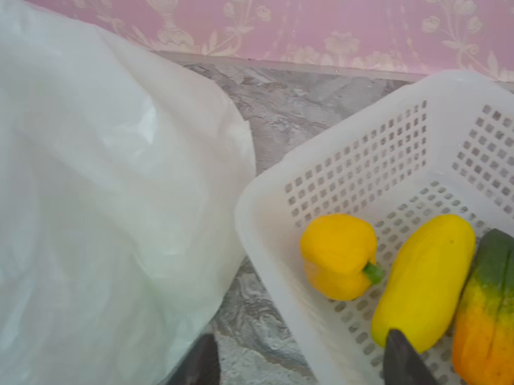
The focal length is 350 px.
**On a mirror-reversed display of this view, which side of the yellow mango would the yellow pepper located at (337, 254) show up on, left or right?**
right

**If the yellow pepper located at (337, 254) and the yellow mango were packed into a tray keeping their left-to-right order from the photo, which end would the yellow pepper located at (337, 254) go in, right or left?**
left

